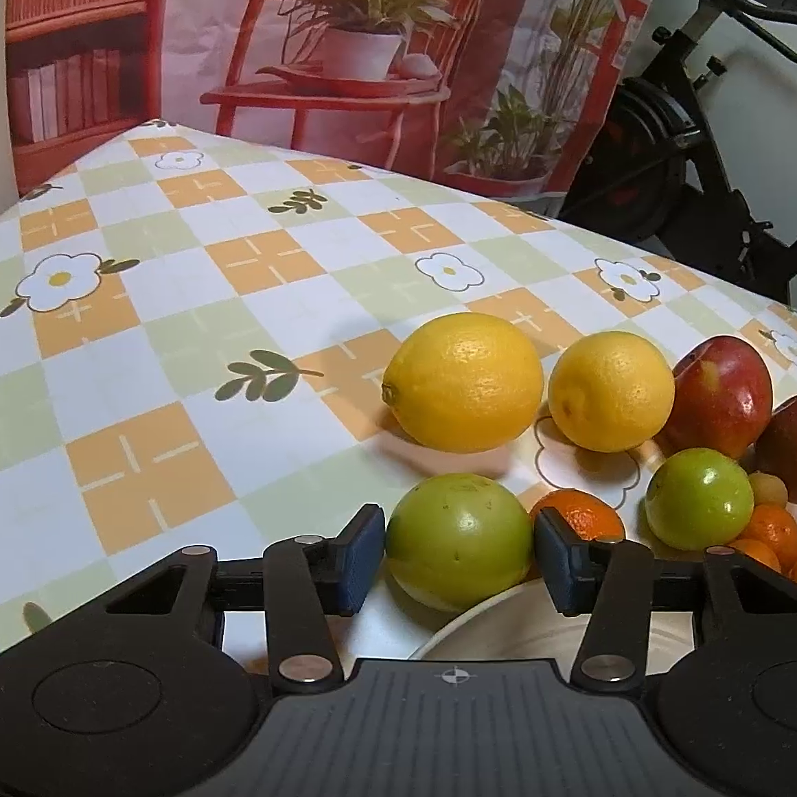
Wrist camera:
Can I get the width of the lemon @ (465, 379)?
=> 61 millimetres
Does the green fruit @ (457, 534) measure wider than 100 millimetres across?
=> no
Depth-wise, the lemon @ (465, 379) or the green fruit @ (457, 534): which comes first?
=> the green fruit
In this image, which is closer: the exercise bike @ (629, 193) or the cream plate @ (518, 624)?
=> the cream plate
